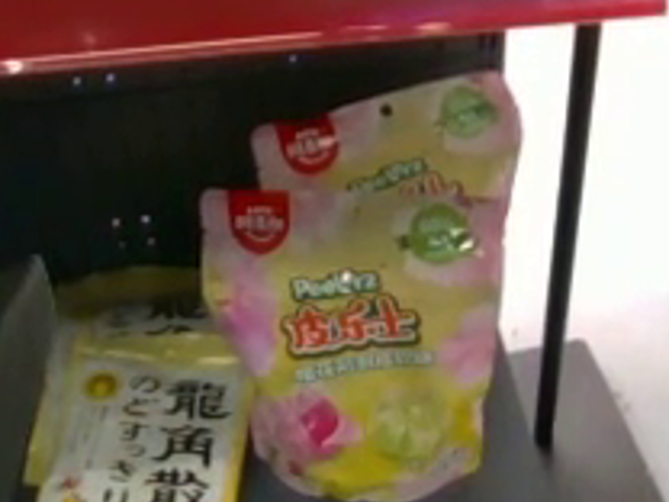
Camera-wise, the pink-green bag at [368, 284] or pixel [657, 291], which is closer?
That's the pink-green bag at [368, 284].

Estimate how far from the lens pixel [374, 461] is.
The depth is 65.0 cm.

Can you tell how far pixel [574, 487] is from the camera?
Looks like 123.8 cm.

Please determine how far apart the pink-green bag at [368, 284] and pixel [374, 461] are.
It's about 12.5 cm.

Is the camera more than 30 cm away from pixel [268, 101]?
Yes

